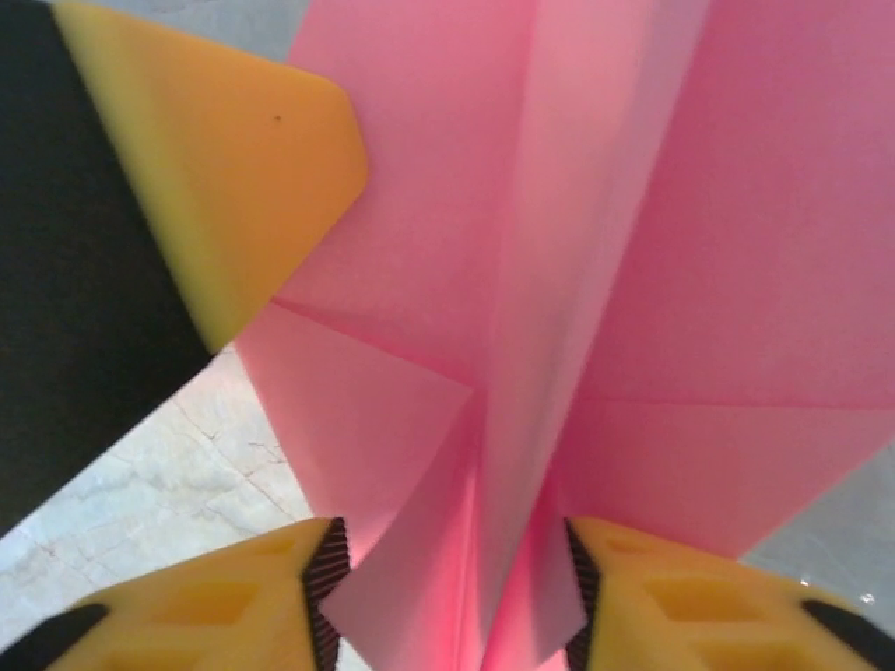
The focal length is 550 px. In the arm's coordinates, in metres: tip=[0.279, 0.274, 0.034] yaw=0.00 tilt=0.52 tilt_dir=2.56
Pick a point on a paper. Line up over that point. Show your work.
Paper: at (617, 243)
Going straight down, the gripper lands at: (483, 505)
Gap right in the image ≈ 0.023 m
Gap up in the image ≈ 0.050 m
Image right, in the arm's axes = (cos(yaw), sin(yaw)) = (cos(0.00), sin(0.00)) = (1.000, 0.000)
Image up, in the arm's axes = (-sin(yaw), cos(yaw)) = (0.000, 1.000)
Move = gap right × image right + gap up × image up = 0.023 × (1.000, 0.000) + 0.050 × (0.000, 1.000) = (0.023, 0.050) m
Goal = tip + move = (0.279, 0.274) + (0.023, 0.050) = (0.302, 0.324) m
Distance to move = √(0.023² + 0.050²) = 0.055 m
Already lined up (within 0.02 m)? 0.055 ≥ 0.02, so no
